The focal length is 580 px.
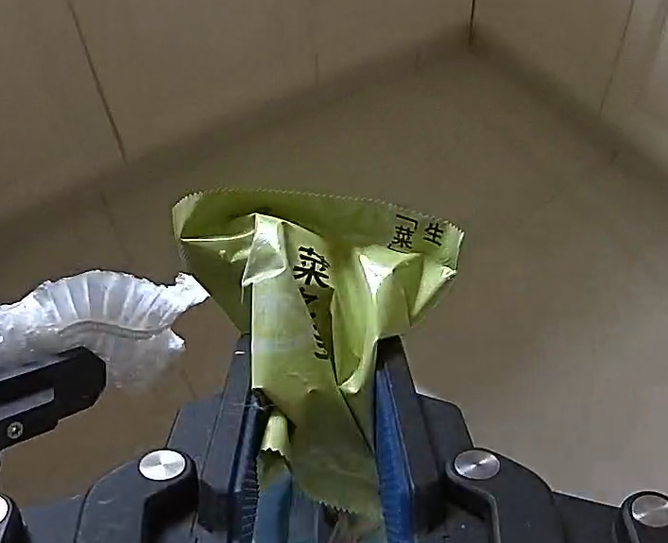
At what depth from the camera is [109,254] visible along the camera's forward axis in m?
0.957

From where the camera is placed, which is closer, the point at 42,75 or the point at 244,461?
the point at 244,461

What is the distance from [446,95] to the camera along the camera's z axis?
1.197m

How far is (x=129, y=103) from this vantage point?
36.19 inches

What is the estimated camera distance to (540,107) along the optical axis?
3.851 feet

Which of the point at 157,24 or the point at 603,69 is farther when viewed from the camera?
the point at 603,69

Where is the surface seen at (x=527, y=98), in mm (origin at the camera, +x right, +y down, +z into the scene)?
(428, -370, 1193)

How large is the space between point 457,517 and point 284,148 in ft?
3.579

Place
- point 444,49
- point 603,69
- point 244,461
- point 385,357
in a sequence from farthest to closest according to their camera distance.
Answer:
point 444,49 → point 603,69 → point 385,357 → point 244,461

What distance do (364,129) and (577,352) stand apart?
597mm

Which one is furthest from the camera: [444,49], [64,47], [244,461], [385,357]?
[444,49]

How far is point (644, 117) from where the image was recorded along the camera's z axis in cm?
95.2

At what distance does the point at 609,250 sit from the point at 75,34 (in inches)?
37.42

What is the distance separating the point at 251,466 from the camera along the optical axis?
0.288 ft

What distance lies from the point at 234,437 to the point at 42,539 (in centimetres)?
3.4

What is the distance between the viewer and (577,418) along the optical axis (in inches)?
31.02

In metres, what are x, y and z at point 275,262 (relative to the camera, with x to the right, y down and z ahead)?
(-0.012, -0.002, 0.119)

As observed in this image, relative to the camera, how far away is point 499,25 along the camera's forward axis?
1159 mm

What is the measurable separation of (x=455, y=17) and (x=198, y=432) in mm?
1282

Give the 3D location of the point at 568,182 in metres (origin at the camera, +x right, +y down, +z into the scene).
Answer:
(0.448, -0.161, 1.046)

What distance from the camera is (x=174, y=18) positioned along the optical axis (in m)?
0.841

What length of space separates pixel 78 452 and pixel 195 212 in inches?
29.66

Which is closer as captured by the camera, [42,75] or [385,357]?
[385,357]
